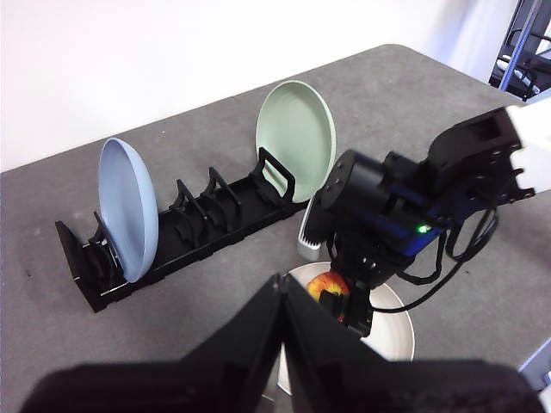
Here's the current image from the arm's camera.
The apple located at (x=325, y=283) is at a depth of 15.6 inches.
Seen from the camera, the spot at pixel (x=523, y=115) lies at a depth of 10.5 inches.
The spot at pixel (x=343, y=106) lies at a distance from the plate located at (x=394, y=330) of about 22.0 inches.
